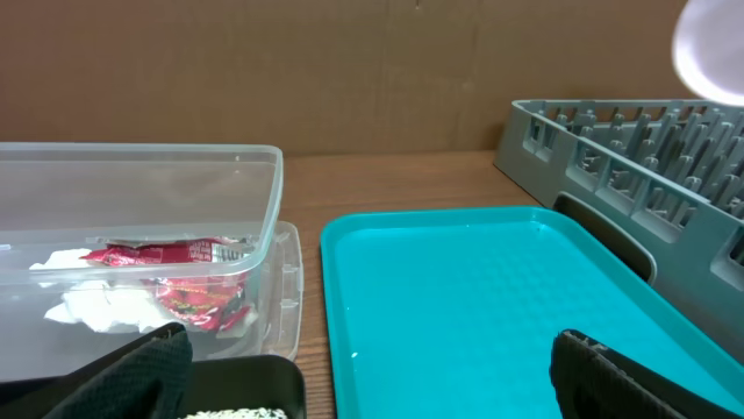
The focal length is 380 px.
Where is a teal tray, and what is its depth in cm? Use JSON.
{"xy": [460, 284], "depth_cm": 36.1}
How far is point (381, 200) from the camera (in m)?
0.498
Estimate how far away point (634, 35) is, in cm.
63.0
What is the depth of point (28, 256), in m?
0.353
